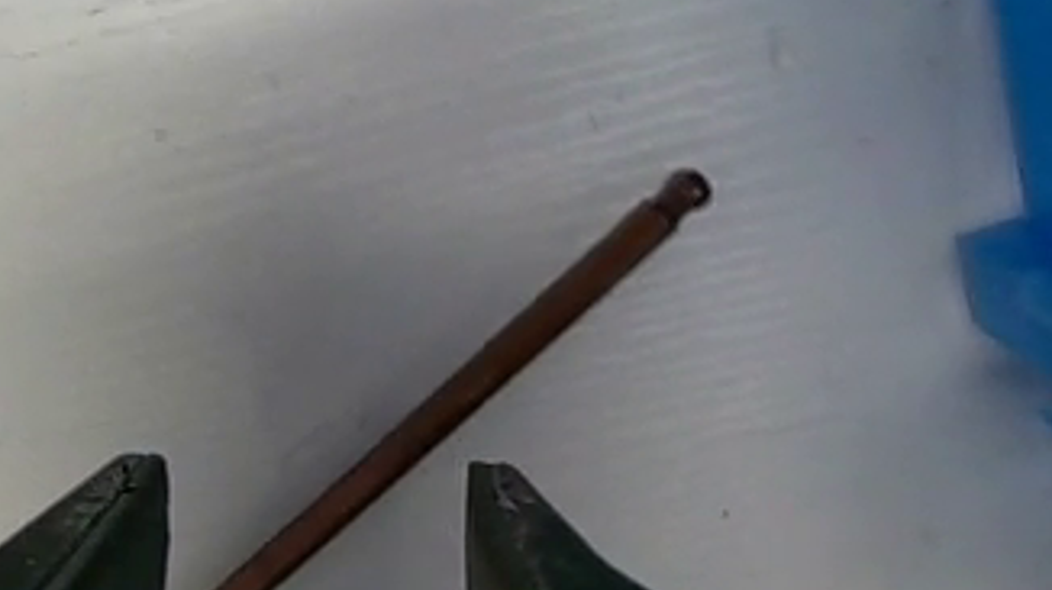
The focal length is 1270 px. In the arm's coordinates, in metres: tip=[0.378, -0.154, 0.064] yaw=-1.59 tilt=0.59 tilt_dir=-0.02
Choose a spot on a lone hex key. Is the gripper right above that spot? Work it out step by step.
Lone hex key: pixel (479, 378)
Spot straight below the gripper: (324, 360)
Gap right in the image ≈ 0.024 m
Gap up in the image ≈ -0.002 m
Image right, in the arm's axes = (cos(yaw), sin(yaw)) = (cos(-1.59), sin(-1.59)) = (-0.019, -1.000)
Image up, in the arm's axes = (-sin(yaw), cos(yaw)) = (1.000, -0.019)
Move = gap right · image right + gap up · image up = 0.024 · (-0.019, -1.000) + (-0.002) · (1.000, -0.019) = (-0.002, -0.024) m
Goal = tip + move = (0.378, -0.154) + (-0.002, -0.024) = (0.376, -0.178) m
Distance to move = √((-0.002)² + (-0.024)²) = 0.024 m
Lined up (within 0.02 m)? 0.024 ≥ 0.02, so no
